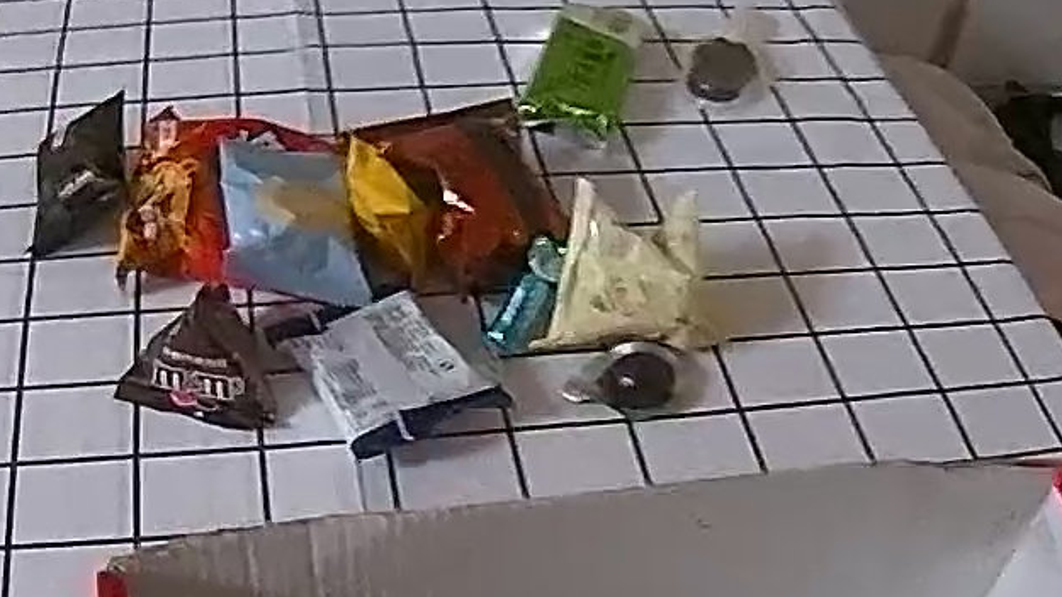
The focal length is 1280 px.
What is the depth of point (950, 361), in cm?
53.4
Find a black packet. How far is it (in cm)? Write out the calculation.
Pixel: (203, 368)
Edge pixels: (159, 331), (258, 430)
Size in the image = sqrt((258 - 159)^2 + (430 - 331)^2) = 140 px
True size: about 5.3 cm
Distance from the camera = focal length * true size / size in the image = 1280 * 5.3 / 140 = 48.5 cm
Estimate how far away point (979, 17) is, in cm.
111.1
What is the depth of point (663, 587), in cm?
36.6
